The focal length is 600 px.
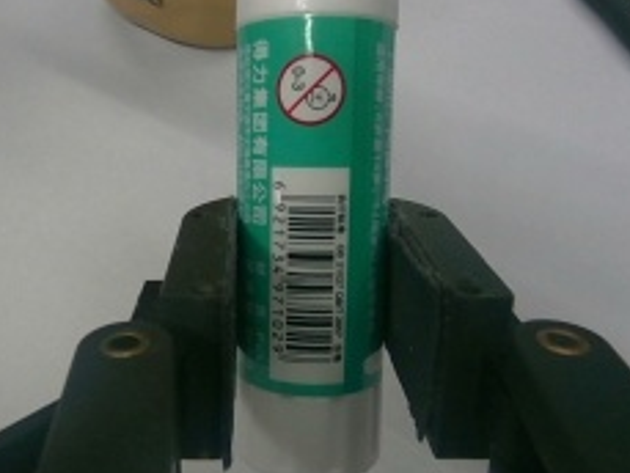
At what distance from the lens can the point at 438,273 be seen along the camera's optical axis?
3.12 inches

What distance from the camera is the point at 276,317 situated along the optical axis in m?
0.089

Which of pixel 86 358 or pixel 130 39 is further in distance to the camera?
pixel 130 39

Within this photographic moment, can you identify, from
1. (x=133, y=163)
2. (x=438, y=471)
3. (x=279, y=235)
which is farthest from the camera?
(x=133, y=163)

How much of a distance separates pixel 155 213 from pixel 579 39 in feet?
0.520

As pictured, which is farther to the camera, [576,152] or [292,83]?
[576,152]

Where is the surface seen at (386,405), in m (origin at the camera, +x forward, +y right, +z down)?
(0.170, 0.019, 0.047)

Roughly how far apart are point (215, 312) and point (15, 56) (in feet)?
0.727

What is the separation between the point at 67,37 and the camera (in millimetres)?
241

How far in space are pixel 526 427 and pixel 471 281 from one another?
0.061 ft

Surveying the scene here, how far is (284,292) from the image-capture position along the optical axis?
0.088 metres

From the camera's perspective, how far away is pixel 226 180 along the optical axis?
0.671ft

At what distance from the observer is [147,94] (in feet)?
0.733

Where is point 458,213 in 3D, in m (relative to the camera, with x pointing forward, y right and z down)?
(0.191, 0.044, -0.007)

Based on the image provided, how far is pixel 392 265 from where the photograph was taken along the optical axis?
91 millimetres

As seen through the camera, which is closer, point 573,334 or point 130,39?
point 573,334

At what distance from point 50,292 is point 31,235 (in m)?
0.025

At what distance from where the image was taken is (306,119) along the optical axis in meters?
0.082

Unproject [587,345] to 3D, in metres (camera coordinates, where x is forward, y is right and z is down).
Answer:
(0.073, 0.031, 0.013)

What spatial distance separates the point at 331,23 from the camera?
0.081 m

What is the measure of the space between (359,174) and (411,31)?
155mm

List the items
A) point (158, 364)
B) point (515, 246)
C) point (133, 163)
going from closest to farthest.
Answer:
point (158, 364), point (515, 246), point (133, 163)

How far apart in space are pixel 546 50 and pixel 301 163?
0.162 m
